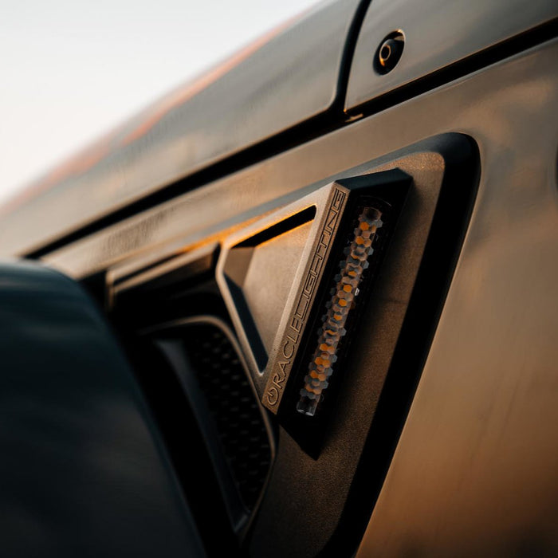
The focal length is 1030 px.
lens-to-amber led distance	18 in.
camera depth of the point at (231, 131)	23 in.
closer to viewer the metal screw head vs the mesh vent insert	The metal screw head.
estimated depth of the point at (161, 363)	25 in.
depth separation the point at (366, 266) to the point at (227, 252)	4 in.
